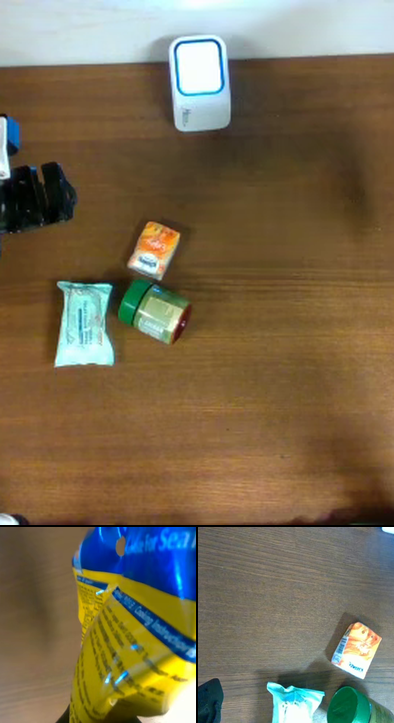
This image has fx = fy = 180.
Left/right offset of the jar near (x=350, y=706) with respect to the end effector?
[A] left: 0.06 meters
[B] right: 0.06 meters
[B] right: 0.06 meters
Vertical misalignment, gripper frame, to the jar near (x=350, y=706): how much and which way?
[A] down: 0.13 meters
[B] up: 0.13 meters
[A] down: 0.13 meters
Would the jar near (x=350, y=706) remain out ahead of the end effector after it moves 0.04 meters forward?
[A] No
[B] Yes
[B] Yes
